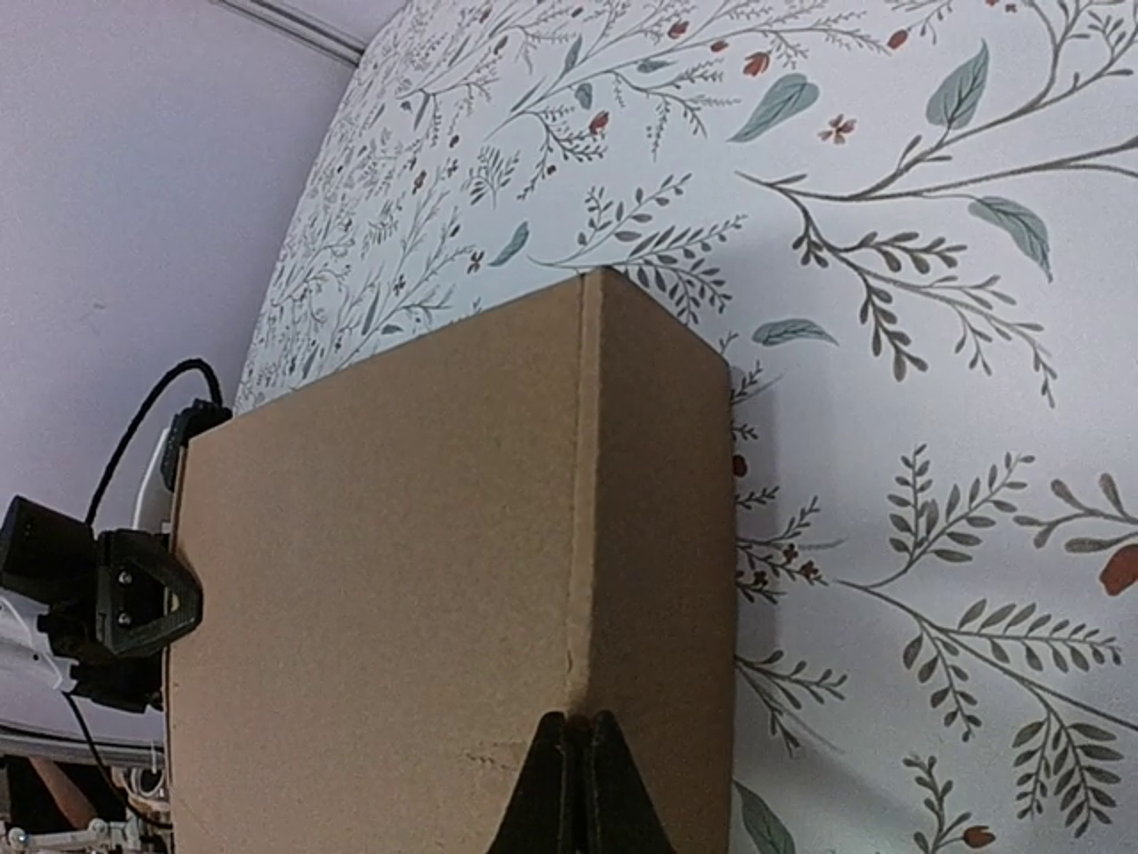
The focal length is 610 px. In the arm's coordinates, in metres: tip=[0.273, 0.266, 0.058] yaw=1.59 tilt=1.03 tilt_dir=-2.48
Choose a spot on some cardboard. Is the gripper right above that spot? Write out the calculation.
Cardboard: at (468, 538)
Going straight down, the gripper lands at: (606, 731)
Error right in the picture ≈ -0.028 m
Error up in the picture ≈ 0.038 m
Picture right, in the arm's axes = (cos(yaw), sin(yaw)) = (cos(1.59), sin(1.59)) = (-0.019, 1.000)
Picture up, in the arm's axes = (-sin(yaw), cos(yaw)) = (-1.000, -0.019)
Move = error right · picture right + error up · picture up = -0.028 · (-0.019, 1.000) + 0.038 · (-1.000, -0.019) = (-0.037, -0.029) m
New position = tip + move = (0.273, 0.266) + (-0.037, -0.029) = (0.236, 0.237) m
Length of the move = √((-0.037)² + (-0.029)²) = 0.047 m
Lined up (within 0.02 m)? 0.047 ≥ 0.02, so no
